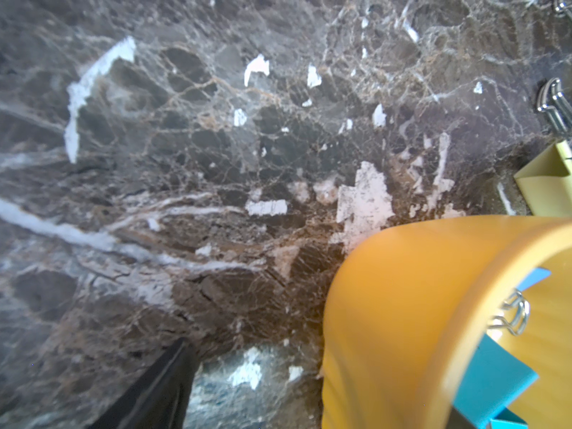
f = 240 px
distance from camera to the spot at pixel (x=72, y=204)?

Around 7.7 cm

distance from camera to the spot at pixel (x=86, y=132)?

Around 7.6 cm

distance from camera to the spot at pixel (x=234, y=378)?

Around 10.2 cm

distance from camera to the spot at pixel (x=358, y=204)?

Around 11.5 cm

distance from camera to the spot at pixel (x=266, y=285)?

Around 10.3 cm

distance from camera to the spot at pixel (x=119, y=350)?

Around 8.6 cm

